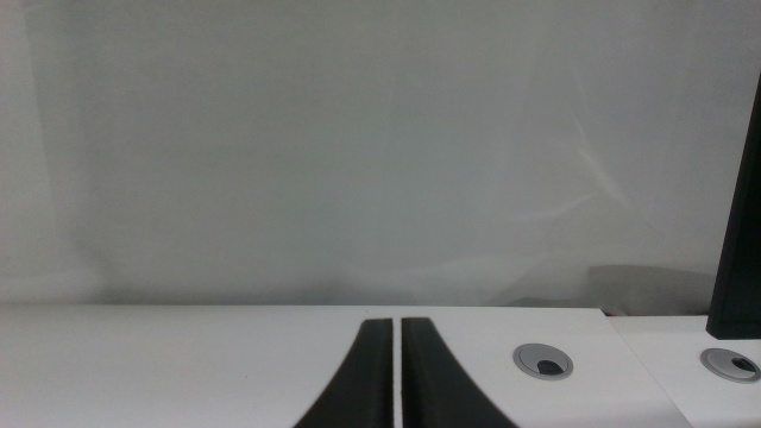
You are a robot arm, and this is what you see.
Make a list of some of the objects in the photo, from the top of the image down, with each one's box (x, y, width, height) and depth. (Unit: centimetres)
1. gray cable grommet: [512, 344, 61, 36]; 52.7 cm
2. gray cable grommet: [700, 348, 61, 35]; 55.3 cm

